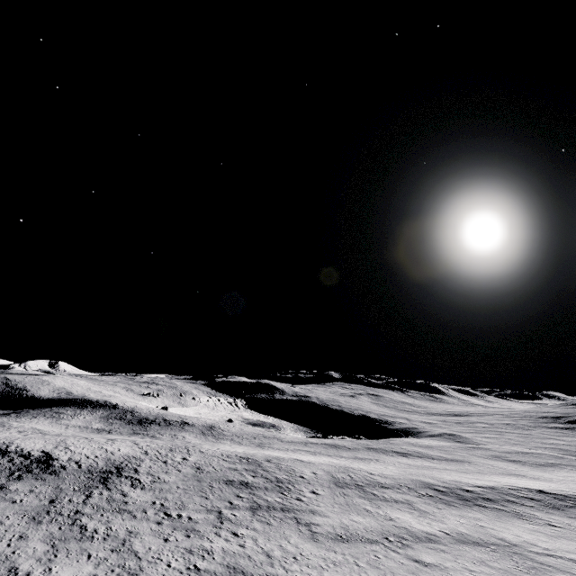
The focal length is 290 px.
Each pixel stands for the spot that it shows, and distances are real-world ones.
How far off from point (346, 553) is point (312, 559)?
2603mm

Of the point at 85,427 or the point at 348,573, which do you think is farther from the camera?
the point at 85,427

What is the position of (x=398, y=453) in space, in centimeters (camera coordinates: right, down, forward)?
(2778, 4161, 7256)

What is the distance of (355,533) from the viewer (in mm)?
22938

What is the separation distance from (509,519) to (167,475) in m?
36.2

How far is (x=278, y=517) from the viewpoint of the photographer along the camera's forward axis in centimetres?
2517

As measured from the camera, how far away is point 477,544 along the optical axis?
72.4 ft

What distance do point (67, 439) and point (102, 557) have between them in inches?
1435

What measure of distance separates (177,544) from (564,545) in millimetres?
29418

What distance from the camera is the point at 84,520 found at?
891 inches

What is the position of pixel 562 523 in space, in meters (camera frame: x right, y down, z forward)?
(26.17, 22.47, 27.50)

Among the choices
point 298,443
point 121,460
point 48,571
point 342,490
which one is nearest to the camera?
point 48,571

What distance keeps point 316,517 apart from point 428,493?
17.0 metres

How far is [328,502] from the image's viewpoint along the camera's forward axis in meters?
29.7

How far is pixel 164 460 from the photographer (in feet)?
129

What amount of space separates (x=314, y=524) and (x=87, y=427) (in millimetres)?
80925

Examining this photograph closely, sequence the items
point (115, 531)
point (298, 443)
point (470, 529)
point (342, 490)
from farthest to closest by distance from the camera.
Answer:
point (298, 443) > point (342, 490) > point (470, 529) > point (115, 531)

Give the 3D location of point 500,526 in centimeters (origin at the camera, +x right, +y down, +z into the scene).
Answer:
(1916, 2151, 2592)

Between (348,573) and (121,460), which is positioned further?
(121,460)

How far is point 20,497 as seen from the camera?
2602cm

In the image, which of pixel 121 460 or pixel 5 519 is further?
pixel 121 460

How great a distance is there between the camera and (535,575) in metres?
17.3

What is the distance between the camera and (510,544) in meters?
22.2
